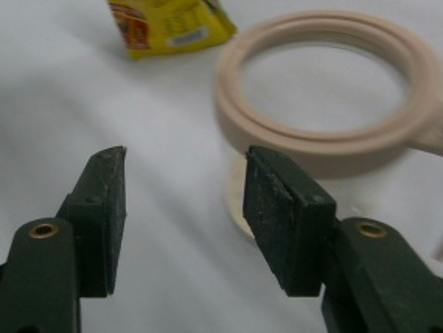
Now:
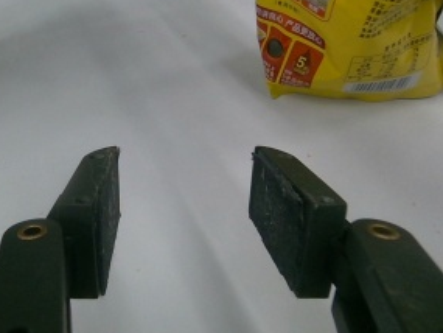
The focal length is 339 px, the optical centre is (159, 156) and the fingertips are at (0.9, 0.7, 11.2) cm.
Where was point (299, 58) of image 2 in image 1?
[137, 29]
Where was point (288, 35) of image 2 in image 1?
[127, 17]
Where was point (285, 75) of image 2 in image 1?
[134, 43]
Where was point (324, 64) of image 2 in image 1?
[151, 30]
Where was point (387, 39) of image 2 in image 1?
[172, 7]
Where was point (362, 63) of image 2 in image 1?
[166, 23]
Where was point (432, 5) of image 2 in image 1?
out of view
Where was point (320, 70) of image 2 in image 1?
[151, 35]
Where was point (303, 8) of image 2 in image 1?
out of view
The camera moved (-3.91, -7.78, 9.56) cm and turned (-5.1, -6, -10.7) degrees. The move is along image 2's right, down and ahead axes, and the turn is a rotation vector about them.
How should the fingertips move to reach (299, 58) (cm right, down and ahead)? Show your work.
Match in image 1: (137, 29)
Lens distortion: small
Corrected for the turn = (137, 29) rotated by (5.1, 6, 10.7) degrees = (200, -6)
Disparity in x = 200 − 299 = -99 px
Pixels from centre = 200 − 159 = 41 px
Depth = (focal length × move right − pixels from centre × move ahead) / disparity = (339 × (-3.91) − 41 × 9.56) / (-99) = (-1325.49 − 391.96) / (-99) = -1717.45 / (-99) = 17.3 cm
Right of the camera = (x − centre x) × depth / focal length = (299 − 159) × 17.3 / 339 = 7.1 cm
Down from the camera = (y − centre y) × depth / focal length = (58 − 156) × 17.3 / 339 = -5.0 cm
From the fingertips = (right, down, depth) − fingertips = (7.1, -5.0, 17.3) − (0.9, 0.7, 11.2) = (6.2, -5.7, 6.1) cm
Would the fingertips close on that exact spot? no
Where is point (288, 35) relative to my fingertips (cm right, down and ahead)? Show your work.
Match in image 1: (127, 17)
Lens distortion: small
Corrected for the turn = (127, 17) rotated by (5.1, 6, 10.7) degrees = (192, -20)
Disparity in x = 192 − 288 = -96 px
Pixels from centre = 192 − 159 = 33 px
Depth = (focal length × move right − pixels from centre × move ahead) / disparity = (339 × (-3.91) − 33 × 9.56) / (-96) = (-1325.49 − 315.48) / (-96) = -1640.97 / (-96) = 17.1 cm
Right of the camera = (x − centre x) × depth / focal length = (288 − 159) × 17.1 / 339 = 6.5 cm
Down from the camera = (y − centre y) × depth / focal length = (35 − 156) × 17.1 / 339 = -6.1 cm
From the fingertips = (right, down, depth) − fingertips = (6.5, -6.1, 17.1) − (0.9, 0.7, 11.2) = (5.6, -6.8, 5.9) cm
Would the fingertips close on that exact spot? no
